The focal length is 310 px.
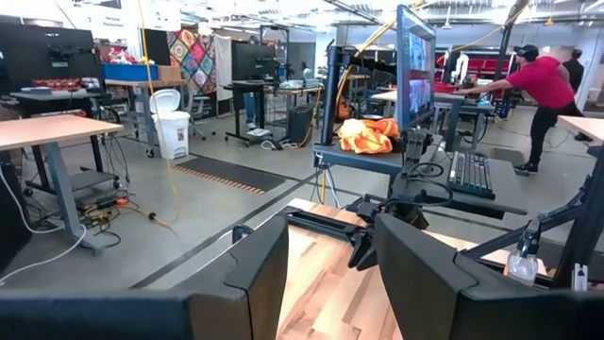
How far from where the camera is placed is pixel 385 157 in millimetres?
1194

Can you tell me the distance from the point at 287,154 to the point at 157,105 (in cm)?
195.6

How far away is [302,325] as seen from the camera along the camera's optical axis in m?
0.60

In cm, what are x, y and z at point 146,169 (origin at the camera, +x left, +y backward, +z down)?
(201.7, -388.7, -4.8)

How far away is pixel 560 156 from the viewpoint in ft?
15.79

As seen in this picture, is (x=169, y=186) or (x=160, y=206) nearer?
(x=160, y=206)

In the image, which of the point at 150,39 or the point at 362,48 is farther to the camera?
the point at 150,39

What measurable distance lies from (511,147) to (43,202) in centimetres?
592.2

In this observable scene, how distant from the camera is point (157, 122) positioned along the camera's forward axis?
4052 mm

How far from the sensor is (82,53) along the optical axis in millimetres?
2841

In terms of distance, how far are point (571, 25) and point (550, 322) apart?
6.39m

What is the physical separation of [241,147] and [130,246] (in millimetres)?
2945

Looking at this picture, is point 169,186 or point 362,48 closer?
point 362,48

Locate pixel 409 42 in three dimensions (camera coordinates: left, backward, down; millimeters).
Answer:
(-381, -1110, -475)

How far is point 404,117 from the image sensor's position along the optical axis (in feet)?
3.69

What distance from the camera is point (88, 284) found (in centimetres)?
189.1

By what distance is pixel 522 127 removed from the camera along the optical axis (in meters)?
5.08

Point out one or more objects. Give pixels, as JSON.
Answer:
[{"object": "person", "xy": [543, 90]}]
